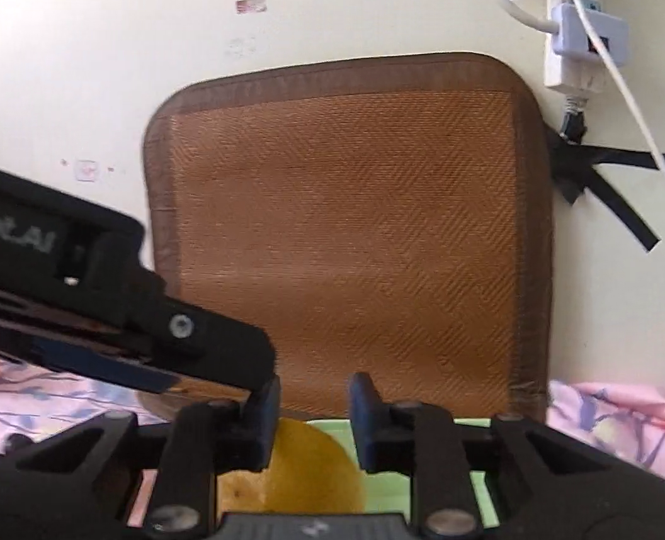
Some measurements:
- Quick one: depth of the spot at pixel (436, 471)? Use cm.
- Roughly 7.1 centimeters from the viewpoint.
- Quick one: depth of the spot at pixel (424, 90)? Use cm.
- Roughly 38.1 centimeters from the viewpoint.
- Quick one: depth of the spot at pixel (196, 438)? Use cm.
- Roughly 8.0 centimeters from the viewpoint.
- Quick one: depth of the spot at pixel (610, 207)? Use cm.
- Roughly 37.7 centimeters from the viewpoint.
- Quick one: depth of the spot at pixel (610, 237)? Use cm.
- Roughly 38.2 centimeters from the viewpoint.
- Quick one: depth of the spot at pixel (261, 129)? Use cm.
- Roughly 41.8 centimeters from the viewpoint.
